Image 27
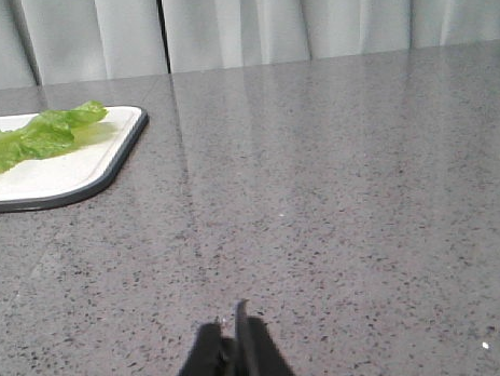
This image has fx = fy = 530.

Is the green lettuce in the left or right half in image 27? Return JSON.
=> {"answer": "left"}
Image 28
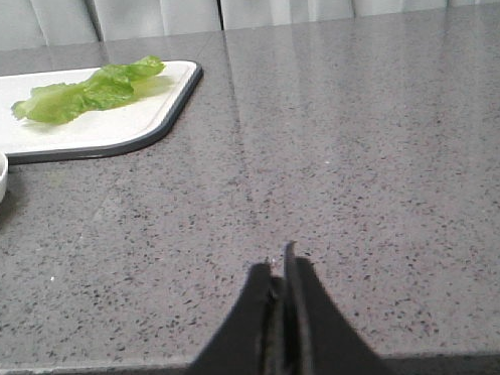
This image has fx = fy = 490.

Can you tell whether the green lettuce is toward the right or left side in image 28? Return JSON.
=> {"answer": "left"}
